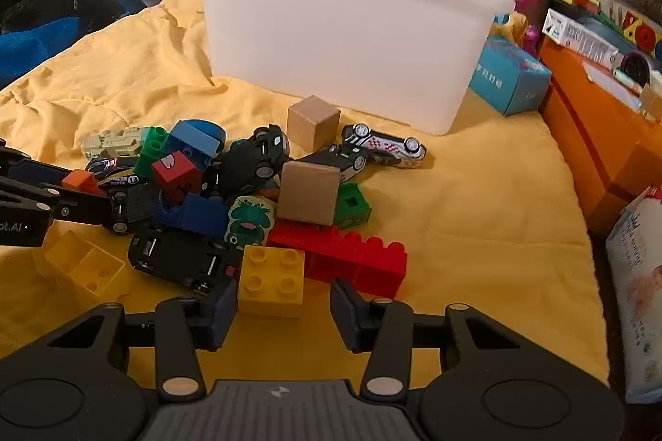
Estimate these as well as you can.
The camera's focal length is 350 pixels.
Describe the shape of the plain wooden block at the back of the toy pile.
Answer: The plain wooden block is a cube.
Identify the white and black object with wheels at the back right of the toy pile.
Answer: It is a toy car.
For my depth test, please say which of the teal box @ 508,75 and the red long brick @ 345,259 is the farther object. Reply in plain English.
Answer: The teal box.
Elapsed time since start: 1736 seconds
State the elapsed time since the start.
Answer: The elapsed time since the start is 1736 seconds.
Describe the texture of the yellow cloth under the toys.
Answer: The yellow cloth looks soft and wrinkled, with creases and folds.
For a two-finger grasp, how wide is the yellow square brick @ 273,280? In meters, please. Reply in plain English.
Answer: About 0.031 m across.
